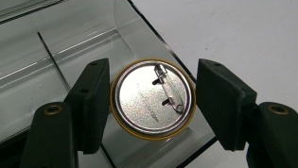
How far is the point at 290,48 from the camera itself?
0.199 meters

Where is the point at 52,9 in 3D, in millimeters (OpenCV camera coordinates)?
(-65, -50, 132)

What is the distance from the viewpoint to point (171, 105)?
0.342ft

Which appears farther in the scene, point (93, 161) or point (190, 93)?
point (93, 161)

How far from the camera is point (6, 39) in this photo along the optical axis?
13.4cm

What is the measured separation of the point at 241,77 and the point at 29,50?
173 millimetres

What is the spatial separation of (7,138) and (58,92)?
4.2 centimetres

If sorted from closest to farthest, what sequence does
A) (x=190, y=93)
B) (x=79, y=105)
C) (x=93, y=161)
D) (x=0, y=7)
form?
(x=79, y=105) → (x=190, y=93) → (x=93, y=161) → (x=0, y=7)

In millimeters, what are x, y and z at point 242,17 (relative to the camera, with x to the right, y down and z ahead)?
(94, -67, 206)

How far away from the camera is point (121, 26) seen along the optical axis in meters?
0.165

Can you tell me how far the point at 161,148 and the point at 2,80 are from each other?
0.123 m

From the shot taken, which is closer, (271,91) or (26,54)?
(26,54)

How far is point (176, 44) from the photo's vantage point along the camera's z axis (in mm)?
179

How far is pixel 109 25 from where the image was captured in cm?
17.6

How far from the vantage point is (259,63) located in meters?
0.186

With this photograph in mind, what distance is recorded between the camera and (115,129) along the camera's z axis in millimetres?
141
